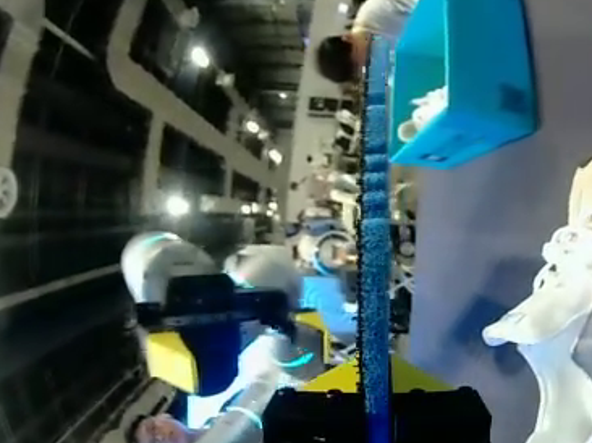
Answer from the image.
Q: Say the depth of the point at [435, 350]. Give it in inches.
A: Depth: 28.5 in.
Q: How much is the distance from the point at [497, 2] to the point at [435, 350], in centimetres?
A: That's roughly 74.8 cm.
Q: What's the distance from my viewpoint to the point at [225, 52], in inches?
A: I'd estimate 300.8 in.
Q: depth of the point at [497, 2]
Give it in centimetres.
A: Looks like 37.9 cm.
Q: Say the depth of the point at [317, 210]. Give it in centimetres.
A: About 411.9 cm from the camera.
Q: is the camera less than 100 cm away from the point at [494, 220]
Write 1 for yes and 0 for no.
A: 1
